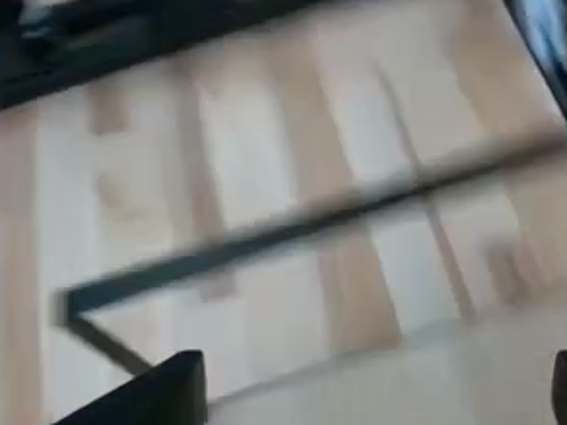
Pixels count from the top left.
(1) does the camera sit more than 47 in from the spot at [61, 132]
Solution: no
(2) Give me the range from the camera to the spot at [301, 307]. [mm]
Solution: 386 mm
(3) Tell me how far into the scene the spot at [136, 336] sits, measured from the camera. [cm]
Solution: 40.6 cm
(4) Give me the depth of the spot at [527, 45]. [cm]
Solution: 44.8 cm
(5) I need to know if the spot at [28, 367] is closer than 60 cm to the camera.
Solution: yes
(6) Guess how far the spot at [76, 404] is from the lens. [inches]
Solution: 15.4 in
